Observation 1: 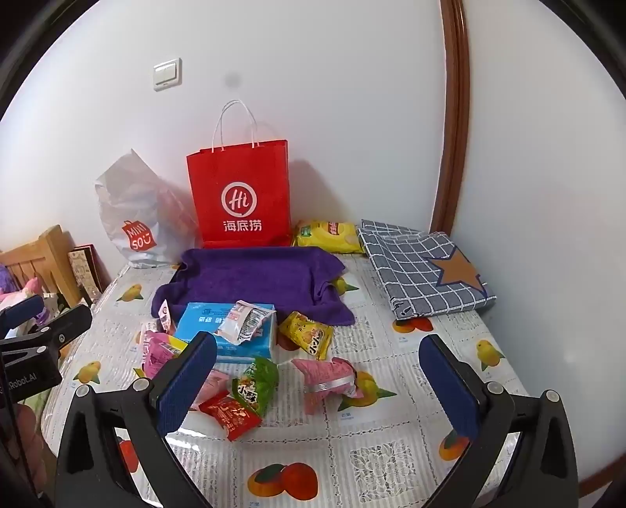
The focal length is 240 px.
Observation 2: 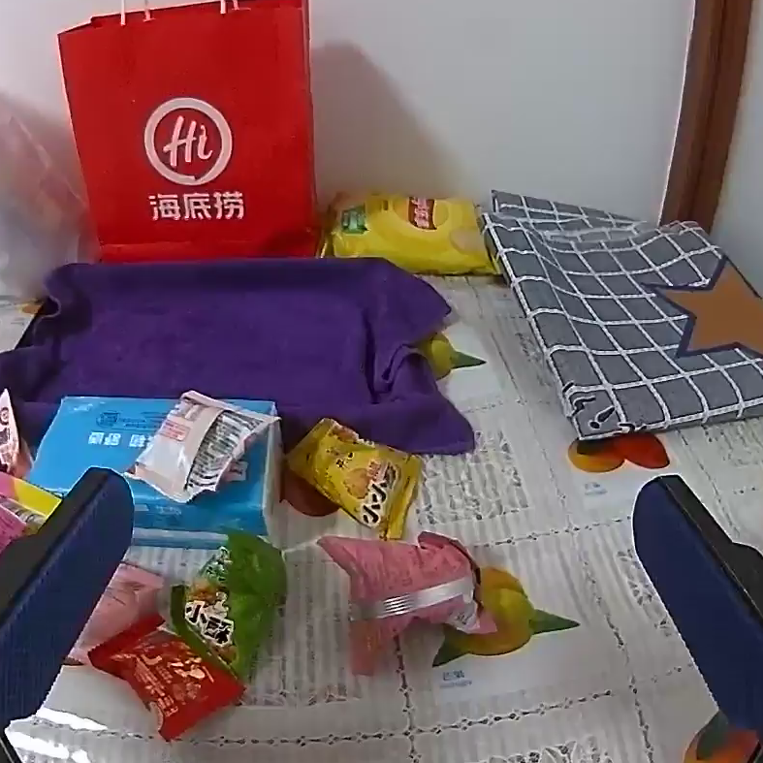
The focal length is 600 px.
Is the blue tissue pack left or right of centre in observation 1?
Left
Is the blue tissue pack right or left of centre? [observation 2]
Left
